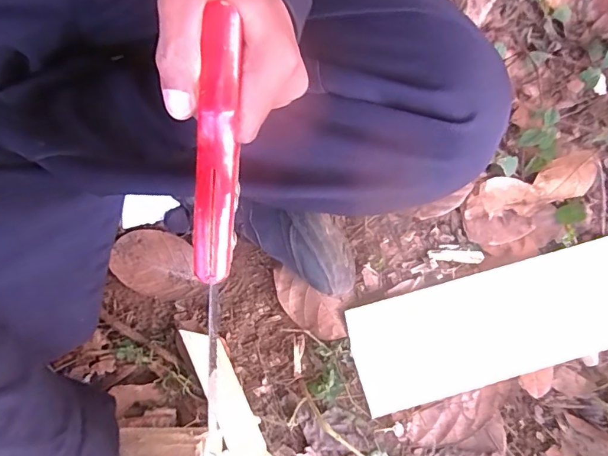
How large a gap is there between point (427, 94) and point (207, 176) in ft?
0.491

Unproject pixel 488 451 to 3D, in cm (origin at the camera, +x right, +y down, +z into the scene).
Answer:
(17.9, 21.6, 41.3)

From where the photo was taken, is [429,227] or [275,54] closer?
[275,54]

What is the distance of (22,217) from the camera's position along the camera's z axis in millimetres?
404

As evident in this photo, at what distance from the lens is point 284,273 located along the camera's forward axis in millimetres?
486

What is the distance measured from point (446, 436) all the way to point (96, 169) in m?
0.392

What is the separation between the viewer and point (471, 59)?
297 millimetres

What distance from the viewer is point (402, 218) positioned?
0.492m

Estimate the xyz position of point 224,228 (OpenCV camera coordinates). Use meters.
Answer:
(-0.041, 0.001, 0.246)

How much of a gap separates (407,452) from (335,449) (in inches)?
2.76

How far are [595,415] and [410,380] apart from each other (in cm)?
18.7

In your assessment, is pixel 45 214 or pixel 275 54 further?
pixel 45 214

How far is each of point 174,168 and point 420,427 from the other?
1.074 feet

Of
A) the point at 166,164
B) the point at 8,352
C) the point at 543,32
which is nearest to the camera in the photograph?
the point at 8,352

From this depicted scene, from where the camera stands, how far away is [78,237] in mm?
434

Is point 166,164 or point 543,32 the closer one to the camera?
point 166,164

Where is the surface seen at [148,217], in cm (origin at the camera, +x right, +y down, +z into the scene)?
(-15.1, -0.9, 46.9)

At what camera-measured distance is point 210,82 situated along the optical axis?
24.1cm

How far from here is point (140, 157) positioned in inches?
15.37

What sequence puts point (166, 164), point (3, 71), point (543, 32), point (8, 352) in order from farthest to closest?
point (543, 32) → point (3, 71) → point (166, 164) → point (8, 352)

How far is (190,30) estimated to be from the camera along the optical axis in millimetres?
233

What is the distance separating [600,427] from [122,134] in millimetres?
522

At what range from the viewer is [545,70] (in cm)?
53.3
